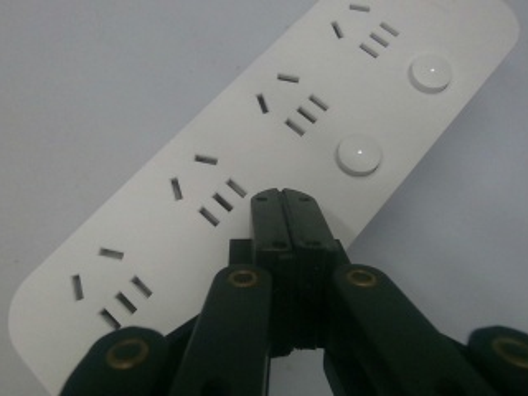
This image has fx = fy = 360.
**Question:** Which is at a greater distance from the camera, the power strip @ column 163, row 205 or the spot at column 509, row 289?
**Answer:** the spot at column 509, row 289

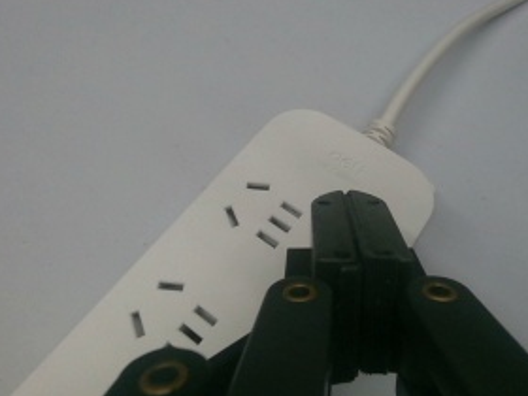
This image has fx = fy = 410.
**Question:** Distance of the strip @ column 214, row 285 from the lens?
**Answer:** roughly 12.3 cm

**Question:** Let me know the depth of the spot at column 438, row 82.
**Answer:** roughly 19.4 cm

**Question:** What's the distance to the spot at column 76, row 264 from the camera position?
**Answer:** roughly 16.2 cm

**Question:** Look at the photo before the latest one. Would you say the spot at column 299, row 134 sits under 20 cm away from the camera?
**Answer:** yep

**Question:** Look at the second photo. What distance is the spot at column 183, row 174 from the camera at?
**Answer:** roughly 17.8 cm

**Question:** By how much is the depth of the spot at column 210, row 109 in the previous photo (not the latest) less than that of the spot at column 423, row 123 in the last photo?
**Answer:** 6.0 cm

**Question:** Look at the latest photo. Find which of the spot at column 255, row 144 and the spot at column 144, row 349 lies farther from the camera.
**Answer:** the spot at column 255, row 144

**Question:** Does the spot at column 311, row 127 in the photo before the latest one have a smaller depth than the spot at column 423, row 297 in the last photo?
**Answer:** nope

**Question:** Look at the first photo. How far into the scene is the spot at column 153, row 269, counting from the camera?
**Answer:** roughly 10.7 cm

